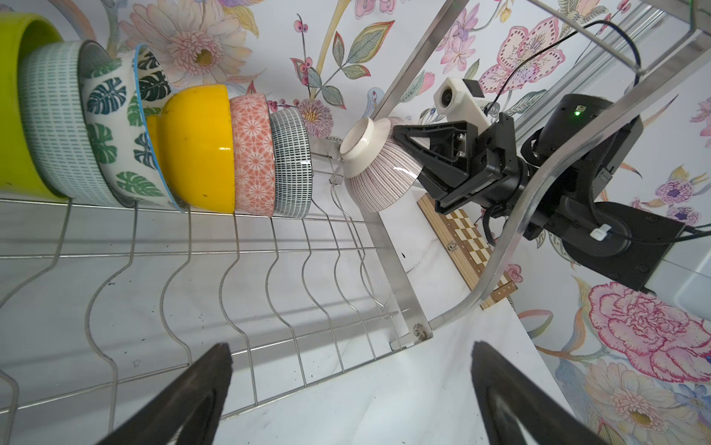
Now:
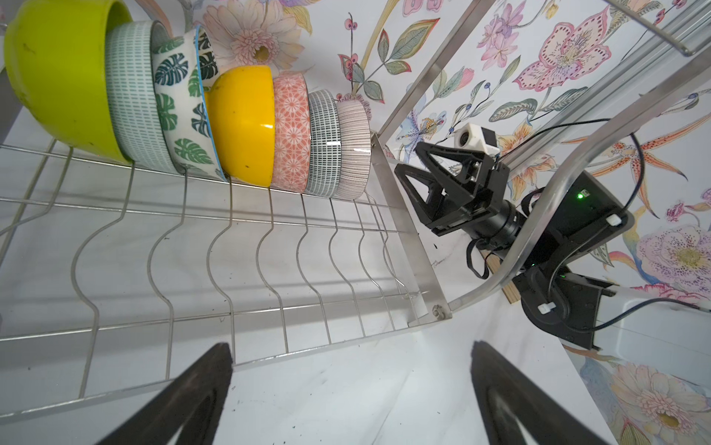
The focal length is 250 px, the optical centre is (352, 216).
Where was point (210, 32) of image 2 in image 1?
[141, 35]
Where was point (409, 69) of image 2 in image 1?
[368, 73]
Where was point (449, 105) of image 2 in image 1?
[413, 110]
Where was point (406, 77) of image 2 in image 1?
[366, 81]
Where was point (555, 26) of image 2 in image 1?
[510, 30]
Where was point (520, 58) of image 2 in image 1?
[479, 61]
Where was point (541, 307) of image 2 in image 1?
moved
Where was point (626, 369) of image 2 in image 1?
[597, 368]
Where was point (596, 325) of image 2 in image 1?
moved
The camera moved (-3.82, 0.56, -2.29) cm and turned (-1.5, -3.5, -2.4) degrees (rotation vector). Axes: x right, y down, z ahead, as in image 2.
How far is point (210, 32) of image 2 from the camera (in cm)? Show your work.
Match in image 1: (141, 35)
Lens distortion: small, but non-square pixels can throw off triangulation
Depth by eye ≈ 33.6 cm
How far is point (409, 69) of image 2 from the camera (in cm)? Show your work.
Match in image 1: (368, 73)
Lens distortion: small, but non-square pixels can throw off triangulation
Depth by eye ≈ 44.7 cm
